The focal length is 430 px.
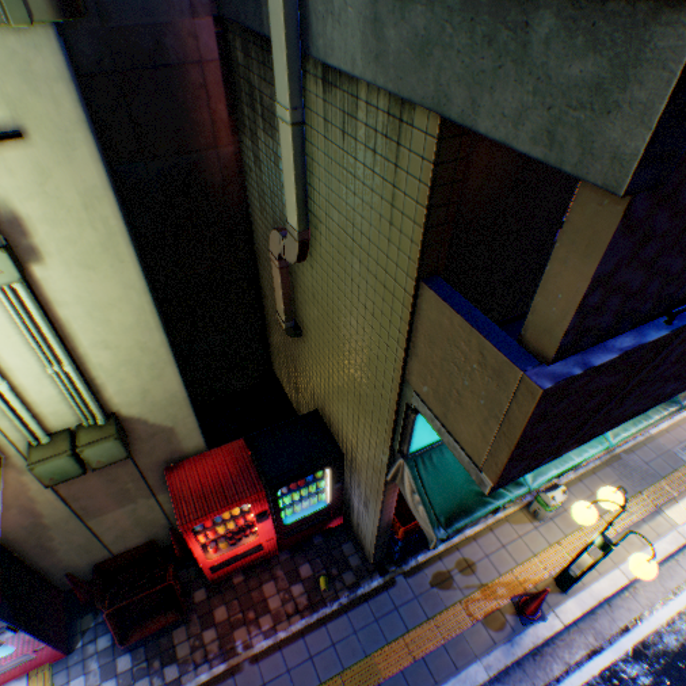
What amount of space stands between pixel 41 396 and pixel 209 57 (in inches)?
174

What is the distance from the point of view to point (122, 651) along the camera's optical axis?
5.92 metres

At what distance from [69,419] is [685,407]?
7862mm

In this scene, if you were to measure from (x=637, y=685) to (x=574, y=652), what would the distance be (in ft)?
2.68

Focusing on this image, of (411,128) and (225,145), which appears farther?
(225,145)

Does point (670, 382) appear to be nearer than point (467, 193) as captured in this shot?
No

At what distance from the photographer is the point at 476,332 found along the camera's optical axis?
277 cm

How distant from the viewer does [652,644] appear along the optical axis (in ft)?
20.7

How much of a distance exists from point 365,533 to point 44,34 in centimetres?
660

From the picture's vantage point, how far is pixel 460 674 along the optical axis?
5813 millimetres

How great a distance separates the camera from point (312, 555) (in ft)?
22.8

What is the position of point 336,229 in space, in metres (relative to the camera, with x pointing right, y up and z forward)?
(-0.06, 1.06, 4.10)

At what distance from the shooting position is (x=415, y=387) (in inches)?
147

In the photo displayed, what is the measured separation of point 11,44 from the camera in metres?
2.70

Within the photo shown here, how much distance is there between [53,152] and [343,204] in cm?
222

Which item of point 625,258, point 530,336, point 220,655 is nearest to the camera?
point 625,258

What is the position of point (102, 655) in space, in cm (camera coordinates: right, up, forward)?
(-338, -439, 588)

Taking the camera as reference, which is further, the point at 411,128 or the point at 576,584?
the point at 576,584

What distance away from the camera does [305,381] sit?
7.02m

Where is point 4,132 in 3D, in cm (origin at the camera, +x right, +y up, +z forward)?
(-231, 143, 293)

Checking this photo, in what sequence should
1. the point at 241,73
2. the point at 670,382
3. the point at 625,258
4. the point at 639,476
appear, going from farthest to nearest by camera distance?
the point at 639,476 → the point at 241,73 → the point at 670,382 → the point at 625,258

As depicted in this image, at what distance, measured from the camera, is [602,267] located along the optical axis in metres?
2.13

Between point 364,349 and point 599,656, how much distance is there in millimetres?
5879
